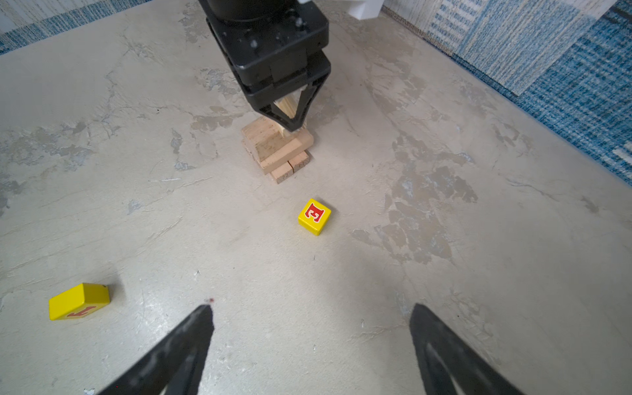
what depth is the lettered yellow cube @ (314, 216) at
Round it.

approx. 25 cm

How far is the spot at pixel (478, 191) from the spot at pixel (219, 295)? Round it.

approx. 34 cm

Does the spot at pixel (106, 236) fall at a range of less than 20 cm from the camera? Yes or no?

no

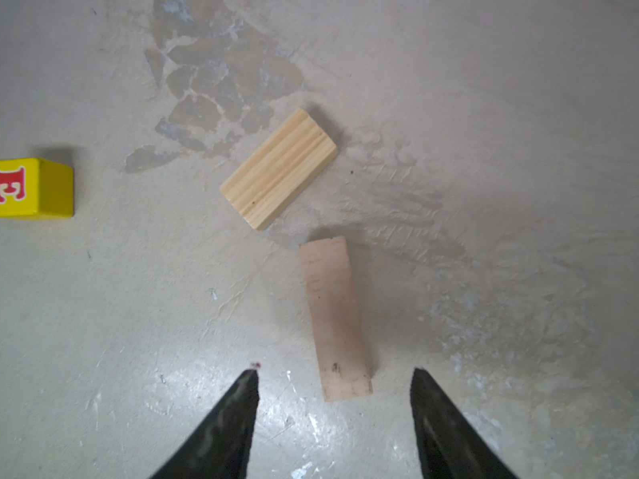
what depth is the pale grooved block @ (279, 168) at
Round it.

approx. 14 cm

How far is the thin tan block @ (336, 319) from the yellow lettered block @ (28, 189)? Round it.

approx. 17 cm

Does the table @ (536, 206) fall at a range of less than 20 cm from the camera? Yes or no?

yes

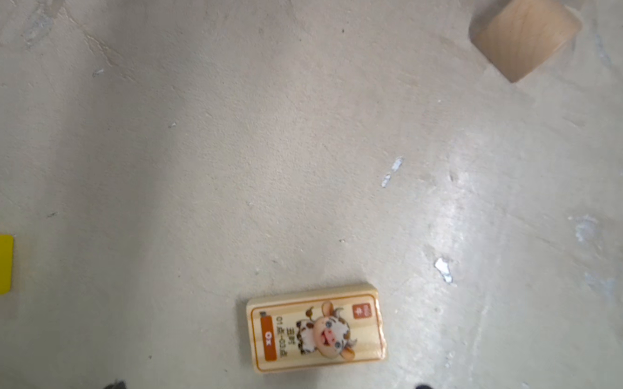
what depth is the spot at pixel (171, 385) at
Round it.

approx. 15 cm

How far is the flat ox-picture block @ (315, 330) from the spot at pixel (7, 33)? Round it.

approx. 23 cm

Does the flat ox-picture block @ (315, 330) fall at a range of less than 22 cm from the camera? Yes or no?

yes

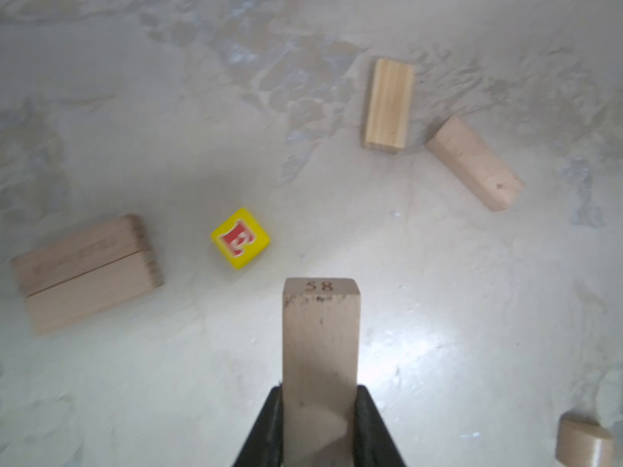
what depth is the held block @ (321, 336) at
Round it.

approx. 8 cm

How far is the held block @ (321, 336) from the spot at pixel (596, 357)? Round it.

approx. 27 cm

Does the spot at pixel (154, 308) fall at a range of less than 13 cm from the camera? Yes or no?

no

